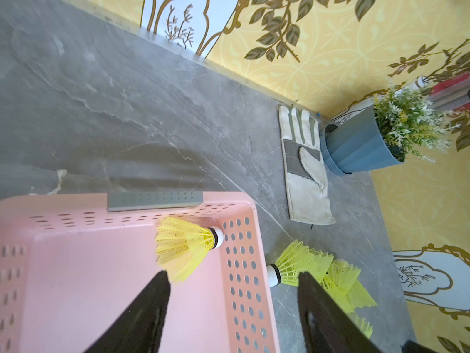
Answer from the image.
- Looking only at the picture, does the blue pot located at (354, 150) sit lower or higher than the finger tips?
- In the picture, the blue pot located at (354, 150) appears higher than the finger tips.
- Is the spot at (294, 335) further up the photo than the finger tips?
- No.
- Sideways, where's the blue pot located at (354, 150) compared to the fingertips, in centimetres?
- Approximately 28 centimetres right.
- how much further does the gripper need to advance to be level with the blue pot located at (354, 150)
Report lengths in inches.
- Looks like 14 inches.
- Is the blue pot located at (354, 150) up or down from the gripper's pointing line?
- Move down.
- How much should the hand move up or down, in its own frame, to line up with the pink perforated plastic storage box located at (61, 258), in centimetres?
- Shift 6 centimetres down.
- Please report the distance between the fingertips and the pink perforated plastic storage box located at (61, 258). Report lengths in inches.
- 7 inches in a straight line.
